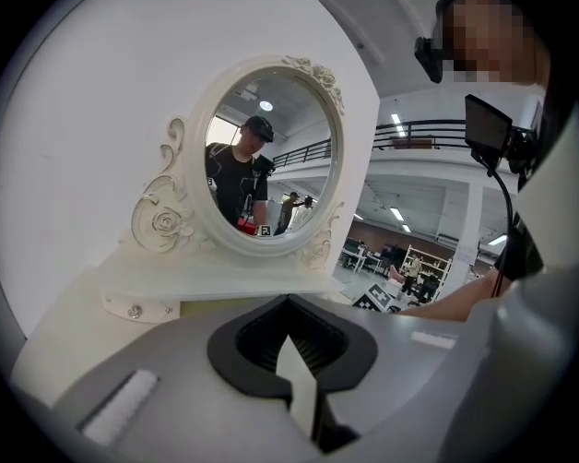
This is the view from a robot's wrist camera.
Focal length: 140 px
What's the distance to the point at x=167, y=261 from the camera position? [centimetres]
Roughly 27.3 centimetres

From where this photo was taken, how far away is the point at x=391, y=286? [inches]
Roughly 153.6 inches

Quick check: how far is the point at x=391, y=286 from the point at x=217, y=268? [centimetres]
Roughly 532.8 centimetres

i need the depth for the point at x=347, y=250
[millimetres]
Roughly 5078 millimetres

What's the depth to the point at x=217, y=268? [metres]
Roughly 0.349 metres

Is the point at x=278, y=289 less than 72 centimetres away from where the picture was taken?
Yes

